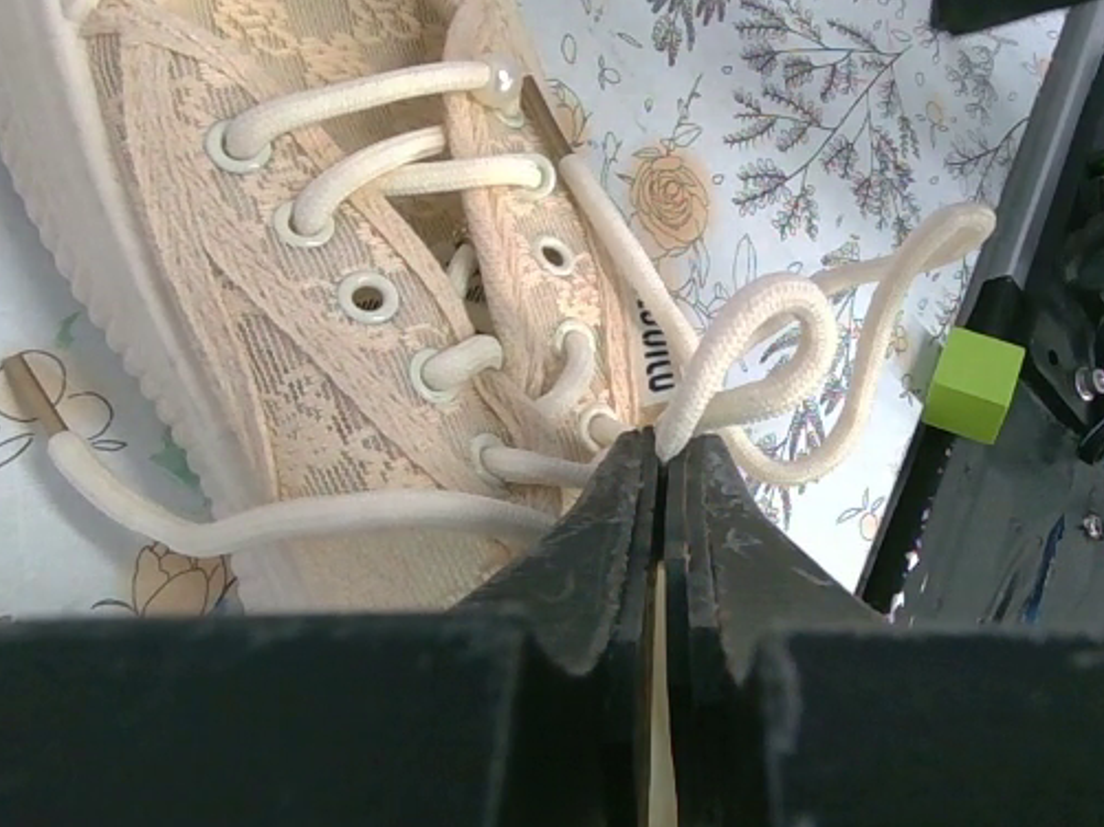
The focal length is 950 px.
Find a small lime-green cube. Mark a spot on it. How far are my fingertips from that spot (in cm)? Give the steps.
Where the fingertips would meet: pixel (674, 455), depth ≈ 14.9 cm
Small lime-green cube: pixel (977, 368), depth ≈ 31.0 cm
Ahead = object depth - fingertip depth = 31.0 - 14.9 = 16.1 cm
Right of the fingertips ≈ 9.7 cm
Down from the fingertips ≈ -0.8 cm
Distance = √(ahead² + right² + down²) = √(16.1² + 9.7² + (-0.8)²) = 18.8 cm
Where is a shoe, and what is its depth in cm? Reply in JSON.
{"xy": [350, 258], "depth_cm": 14.7}
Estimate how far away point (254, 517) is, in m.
0.135
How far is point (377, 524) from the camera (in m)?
0.132
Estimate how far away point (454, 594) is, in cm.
13.6
